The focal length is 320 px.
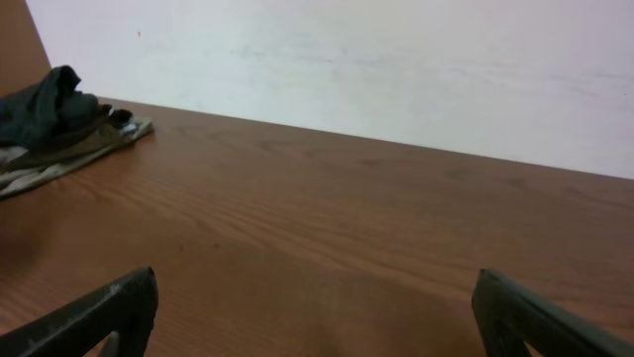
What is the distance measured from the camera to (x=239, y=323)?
27.5cm

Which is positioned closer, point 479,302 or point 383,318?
point 479,302

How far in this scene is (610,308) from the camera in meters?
0.293

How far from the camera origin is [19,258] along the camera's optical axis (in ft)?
1.109

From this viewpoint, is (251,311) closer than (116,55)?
Yes

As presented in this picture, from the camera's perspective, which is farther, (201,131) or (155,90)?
(155,90)

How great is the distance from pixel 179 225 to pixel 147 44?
533 mm

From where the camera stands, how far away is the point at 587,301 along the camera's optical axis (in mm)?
299

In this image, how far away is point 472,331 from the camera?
271 millimetres

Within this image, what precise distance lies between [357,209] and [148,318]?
34.7 cm

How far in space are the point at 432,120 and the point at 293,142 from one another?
0.253 metres

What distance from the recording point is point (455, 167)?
0.529 meters

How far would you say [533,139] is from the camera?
521mm

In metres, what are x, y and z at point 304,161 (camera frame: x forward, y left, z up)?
(0.540, 0.016, 0.027)

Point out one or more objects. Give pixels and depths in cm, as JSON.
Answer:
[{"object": "white wall", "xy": [396, 59], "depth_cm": 54.1}]

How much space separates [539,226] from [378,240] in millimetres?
208

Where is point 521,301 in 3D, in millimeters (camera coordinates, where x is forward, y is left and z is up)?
(75, -49, -29)

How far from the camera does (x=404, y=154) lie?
0.568 meters
